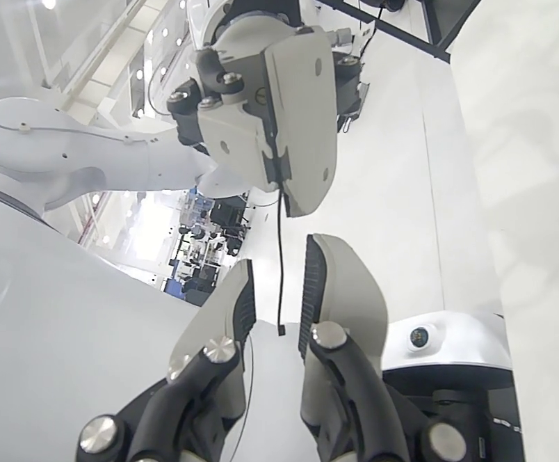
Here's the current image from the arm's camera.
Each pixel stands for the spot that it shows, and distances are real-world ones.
The Euclidean distance from point (415, 14) to point (467, 345) measures 2247 mm.
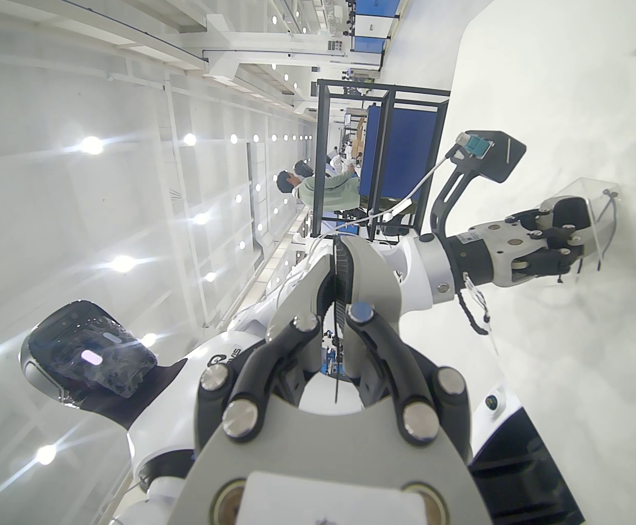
The Euclidean distance from point (248, 240) to point (101, 489) measures 4965 mm.
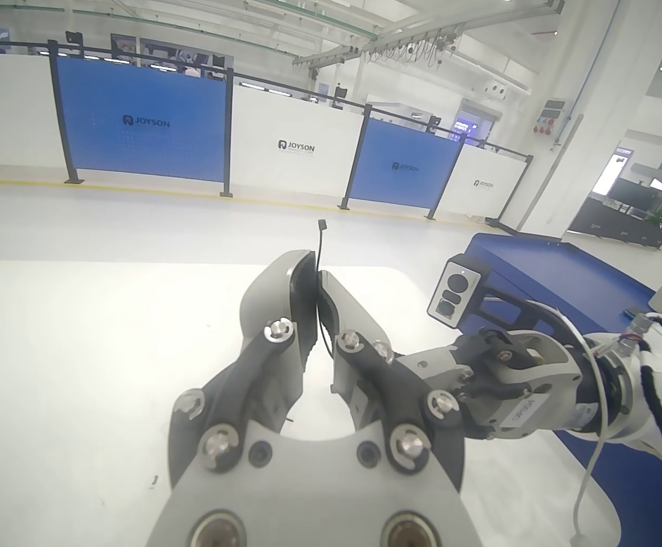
The Euclidean distance from point (132, 221) to point (204, 57) measures 3018 mm.
